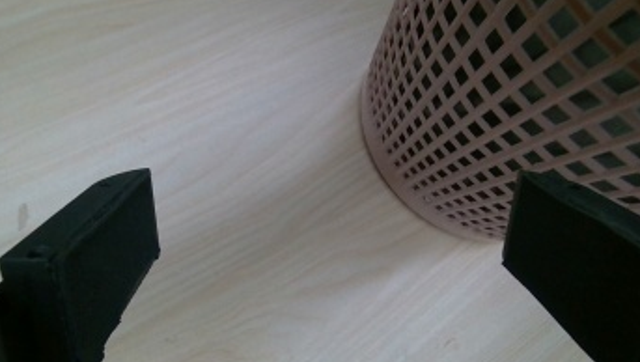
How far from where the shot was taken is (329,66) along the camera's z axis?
31.5 cm

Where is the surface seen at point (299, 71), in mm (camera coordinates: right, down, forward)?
(-16, -84, 307)

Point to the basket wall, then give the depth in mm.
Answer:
(532, 84), 155 mm

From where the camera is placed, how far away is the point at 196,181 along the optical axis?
265 millimetres

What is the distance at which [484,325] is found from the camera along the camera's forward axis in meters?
0.285

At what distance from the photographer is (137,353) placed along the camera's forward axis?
231 mm

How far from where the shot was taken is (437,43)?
0.184 m

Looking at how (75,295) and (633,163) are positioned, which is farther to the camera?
(633,163)

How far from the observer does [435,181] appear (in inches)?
9.35

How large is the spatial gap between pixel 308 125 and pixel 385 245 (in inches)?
3.96

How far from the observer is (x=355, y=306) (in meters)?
0.268

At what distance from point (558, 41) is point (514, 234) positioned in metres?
0.077

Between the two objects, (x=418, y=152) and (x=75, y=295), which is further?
(x=418, y=152)

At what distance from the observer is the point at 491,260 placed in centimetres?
30.0

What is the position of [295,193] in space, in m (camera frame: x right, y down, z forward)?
(-0.017, 0.008, 0.279)

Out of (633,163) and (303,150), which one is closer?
(633,163)

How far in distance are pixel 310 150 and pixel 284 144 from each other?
0.75 inches

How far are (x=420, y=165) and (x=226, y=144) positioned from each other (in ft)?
0.426
